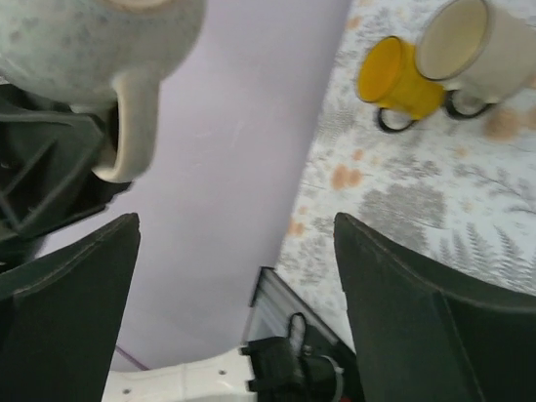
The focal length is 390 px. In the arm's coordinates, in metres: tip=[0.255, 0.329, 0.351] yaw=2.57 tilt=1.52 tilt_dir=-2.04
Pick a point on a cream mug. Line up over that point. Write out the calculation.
Cream mug: at (84, 19)
Where the gripper would land: right of the picture
Offset right in the picture ≈ 0.038 m (as if seen from straight overhead; perspective puts the point's pixel left of the landing spot)
Offset up in the picture ≈ 0.040 m
Picture right, in the arm's axes = (cos(yaw), sin(yaw)) = (cos(2.57), sin(2.57)) = (-0.841, 0.541)
Picture up, in the arm's axes = (-sin(yaw), cos(yaw)) = (-0.541, -0.841)
Move = offset right · picture right + offset up · picture up = 0.038 · (-0.841, 0.541) + 0.040 · (-0.541, -0.841) = (-0.054, -0.013) m
Target = tip + move = (0.255, 0.329) + (-0.054, -0.013) = (0.201, 0.316) m
Length of the move = √((-0.054)² + (-0.013)²) = 0.056 m
Lined up before the move (within 0.02 m)? 0.056 ≥ 0.02, so no
